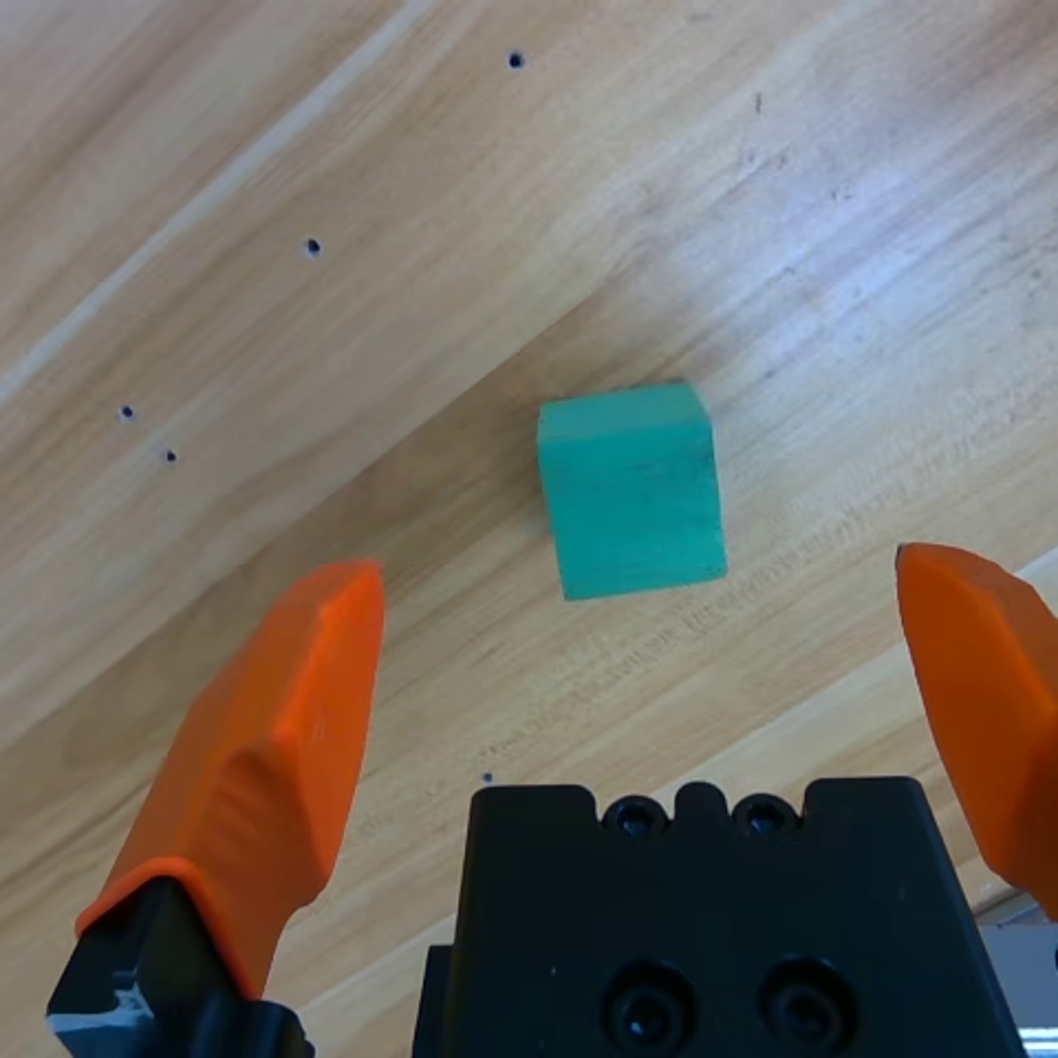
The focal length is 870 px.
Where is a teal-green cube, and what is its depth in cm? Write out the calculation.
Location: (627, 463)
Endpoints: (546, 502), (714, 479)
Span in pixels = √((714 − 546)² + (502 − 479)²) = 170 px
True span ≈ 3.9 cm
Distance from the camera = focal length × true span ÷ span in pixels = 870 × 3.9 ÷ 170 = 20.0 cm
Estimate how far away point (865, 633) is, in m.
0.264
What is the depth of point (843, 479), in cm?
24.5
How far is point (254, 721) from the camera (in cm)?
9.7
